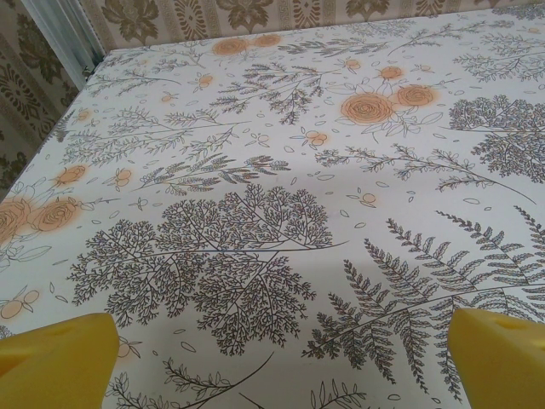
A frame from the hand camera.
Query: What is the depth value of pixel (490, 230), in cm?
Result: That's 18.1 cm.
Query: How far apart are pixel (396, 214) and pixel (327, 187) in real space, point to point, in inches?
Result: Around 1.8 in, point to point.
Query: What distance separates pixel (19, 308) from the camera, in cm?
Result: The camera is 18.6 cm from pixel (19, 308).
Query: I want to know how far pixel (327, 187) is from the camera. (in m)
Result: About 0.215 m.
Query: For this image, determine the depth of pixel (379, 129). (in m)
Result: Somewhere near 0.245 m.
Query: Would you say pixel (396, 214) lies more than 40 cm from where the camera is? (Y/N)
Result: N
